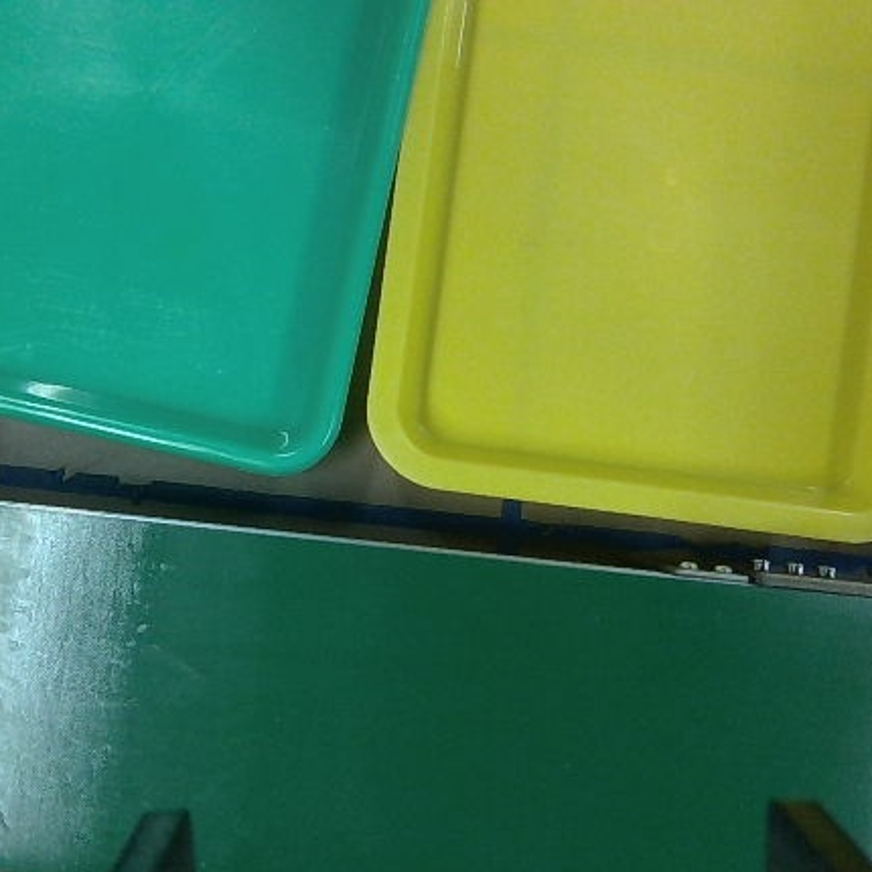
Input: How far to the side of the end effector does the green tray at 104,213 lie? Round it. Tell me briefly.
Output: Estimate: 0.15 m left.
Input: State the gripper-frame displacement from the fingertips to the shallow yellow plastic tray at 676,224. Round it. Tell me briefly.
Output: 0.12 m right, 0.15 m up and 0.31 m forward, relative to the hand.
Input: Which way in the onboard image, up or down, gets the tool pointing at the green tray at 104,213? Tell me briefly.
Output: Up from the camera's view.
